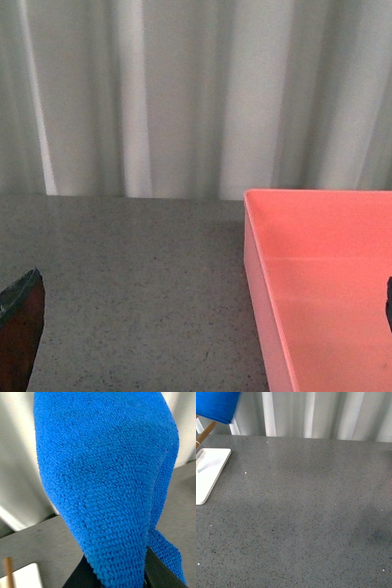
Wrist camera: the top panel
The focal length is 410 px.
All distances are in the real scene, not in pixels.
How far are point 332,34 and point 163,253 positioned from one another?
407 mm

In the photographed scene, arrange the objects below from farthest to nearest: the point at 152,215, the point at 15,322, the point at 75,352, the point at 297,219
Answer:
the point at 152,215 > the point at 297,219 > the point at 75,352 > the point at 15,322

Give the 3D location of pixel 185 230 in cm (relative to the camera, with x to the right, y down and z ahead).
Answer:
(-1.6, 5.3, 63.4)

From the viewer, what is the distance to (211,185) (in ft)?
2.434

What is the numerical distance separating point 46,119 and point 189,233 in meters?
0.286

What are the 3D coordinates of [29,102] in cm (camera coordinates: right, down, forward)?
(-26.5, -14.8, 63.9)

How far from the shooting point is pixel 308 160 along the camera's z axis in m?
0.734

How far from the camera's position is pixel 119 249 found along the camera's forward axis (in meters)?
0.590

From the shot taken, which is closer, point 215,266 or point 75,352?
point 75,352

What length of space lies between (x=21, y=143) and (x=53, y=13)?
0.798 feet

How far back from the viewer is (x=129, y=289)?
521mm

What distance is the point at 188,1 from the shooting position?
572mm

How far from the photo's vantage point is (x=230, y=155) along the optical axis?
2.282 ft

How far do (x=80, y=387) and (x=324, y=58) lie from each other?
1.832 feet

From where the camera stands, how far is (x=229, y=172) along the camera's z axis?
0.713 metres

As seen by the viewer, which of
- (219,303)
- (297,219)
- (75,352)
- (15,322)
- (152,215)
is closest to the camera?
(15,322)

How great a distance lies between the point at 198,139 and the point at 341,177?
0.817ft

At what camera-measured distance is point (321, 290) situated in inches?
20.80

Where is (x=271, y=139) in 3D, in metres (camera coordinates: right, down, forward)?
(0.119, -0.090, 0.665)

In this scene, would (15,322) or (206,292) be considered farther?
(206,292)

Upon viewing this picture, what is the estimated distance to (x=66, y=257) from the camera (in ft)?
1.869

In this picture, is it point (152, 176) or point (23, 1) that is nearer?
point (23, 1)

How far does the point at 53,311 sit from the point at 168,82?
1.182 ft
